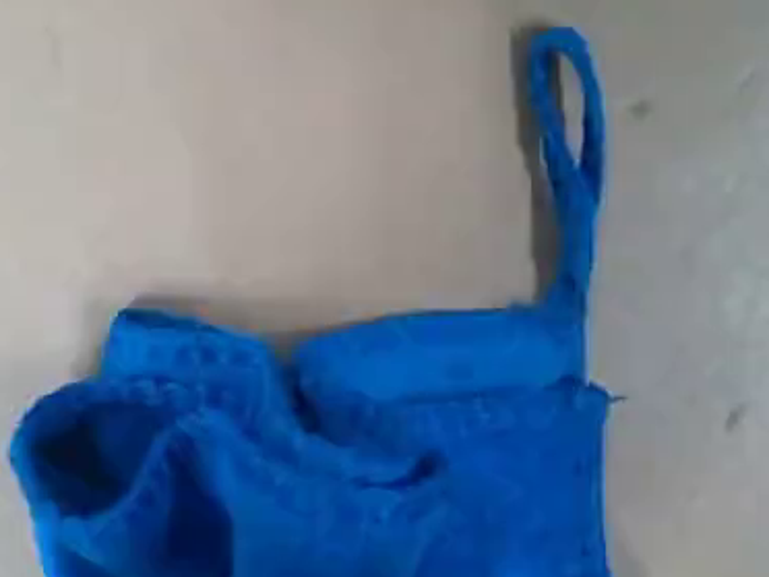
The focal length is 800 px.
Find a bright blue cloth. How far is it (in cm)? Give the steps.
Position in the image: (362, 524)
Opposite edges: (22, 489), (603, 433)
Span in the image = √((603 − 22)² + (489 − 433)²) = 584 px
Actual span ≈ 10.2 cm
Distance = focal length × actual span / span in the image = 800 × 10.2 / 584 = 14.0 cm
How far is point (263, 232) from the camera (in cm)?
13.5
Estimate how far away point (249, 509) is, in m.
0.134
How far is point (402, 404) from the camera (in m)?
0.138
